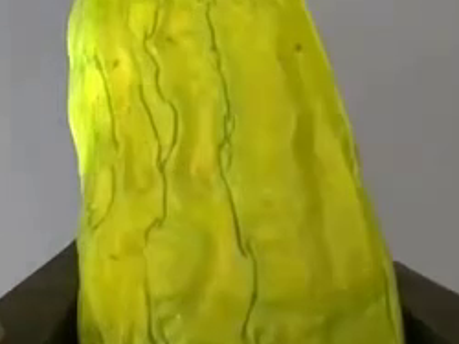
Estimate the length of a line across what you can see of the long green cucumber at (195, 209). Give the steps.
Actual size ≈ 3.7 cm
Opposite edges: (79, 215), (367, 202)
Size in pixels = √((367 - 79)² + (215 - 202)²) = 288 px
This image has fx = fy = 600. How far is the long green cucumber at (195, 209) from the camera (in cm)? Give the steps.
Depth = focal length · actual size / size in pixels = 600 · 3.7 / 288 = 7.7 cm
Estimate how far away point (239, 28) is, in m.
0.079
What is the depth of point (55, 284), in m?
0.083
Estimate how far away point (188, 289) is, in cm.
6.8
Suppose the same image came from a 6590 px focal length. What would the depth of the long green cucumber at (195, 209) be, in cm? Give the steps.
Depth = focal length · actual size / size in pixels = 6590 · 3.7 / 288 = 84.7 cm
